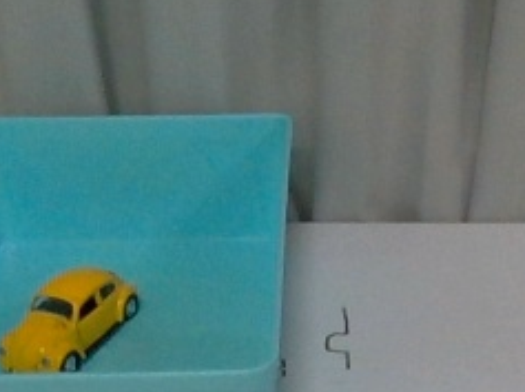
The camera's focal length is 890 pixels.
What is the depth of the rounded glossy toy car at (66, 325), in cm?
50.2
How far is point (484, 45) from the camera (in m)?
0.601
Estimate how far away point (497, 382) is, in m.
0.534
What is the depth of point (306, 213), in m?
0.664
